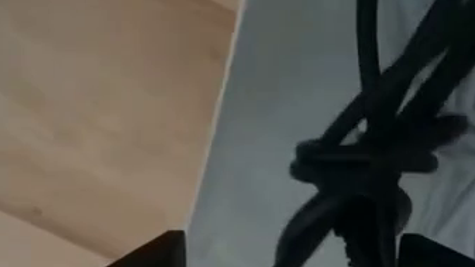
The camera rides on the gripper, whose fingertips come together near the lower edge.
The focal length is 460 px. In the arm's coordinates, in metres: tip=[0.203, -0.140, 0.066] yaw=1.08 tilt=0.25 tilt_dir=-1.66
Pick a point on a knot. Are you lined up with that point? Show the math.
Knot: at (358, 171)
Spot straight below the gripper: (332, 143)
Gap right in the picture ≈ 0.011 m
Gap up in the picture ≈ 0.015 m, ignoring height (the point only appears below the landing spot because of the viewpoint)
Picture right, in the arm's axes = (cos(yaw), sin(yaw)) = (cos(1.08), sin(1.08)) = (0.471, 0.882)
Picture up, in the arm's axes = (-sin(yaw), cos(yaw)) = (-0.882, 0.471)
Move = gap right * picture right + gap up * picture up = 0.011 * (0.471, 0.882) + 0.015 * (-0.882, 0.471) = (-0.008, 0.017) m
New position = tip + move = (0.203, -0.140) + (-0.008, 0.017) = (0.195, -0.123) m
Distance to move = sqrt((-0.008)^2 + 0.017^2) = 0.019 m
Lined up (within 0.02 m)? 0.019 < 0.02, so yes
